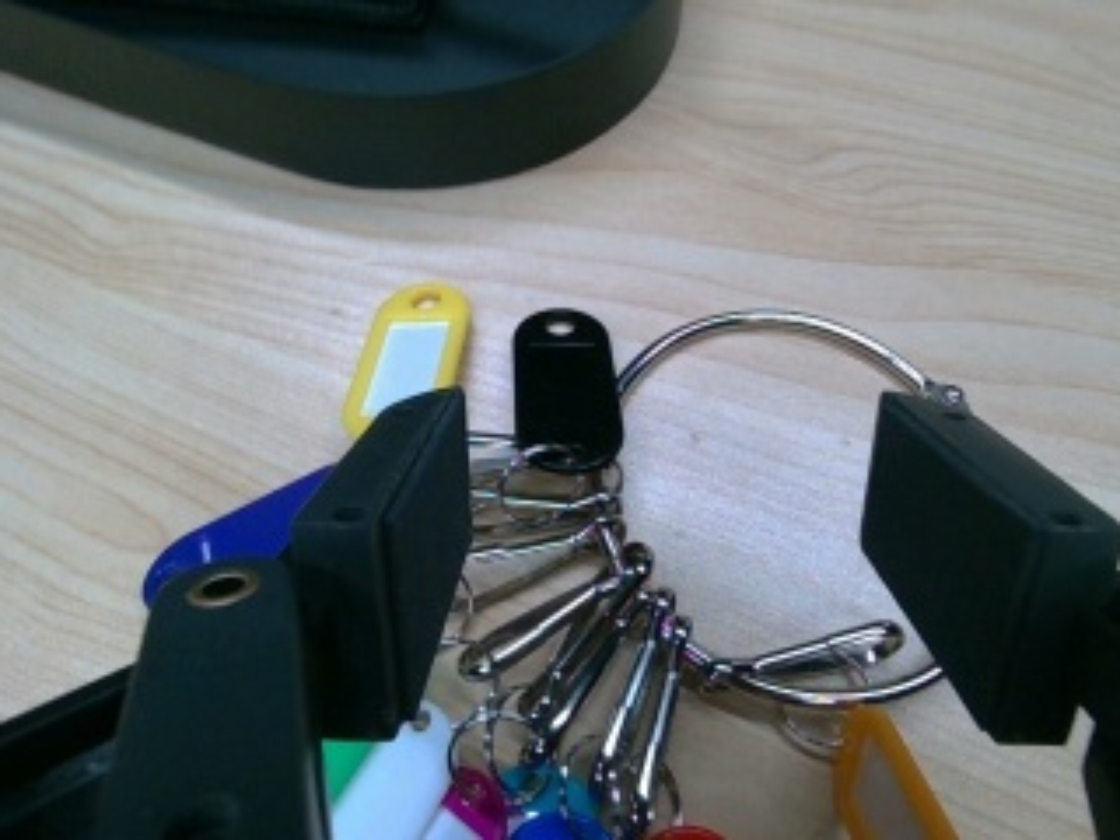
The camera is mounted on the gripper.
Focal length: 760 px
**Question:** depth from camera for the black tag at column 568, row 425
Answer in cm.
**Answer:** 15.0

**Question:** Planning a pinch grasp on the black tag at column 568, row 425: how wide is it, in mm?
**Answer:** 20

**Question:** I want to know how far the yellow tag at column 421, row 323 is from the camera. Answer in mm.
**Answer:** 167

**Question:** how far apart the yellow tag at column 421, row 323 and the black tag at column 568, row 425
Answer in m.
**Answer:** 0.043

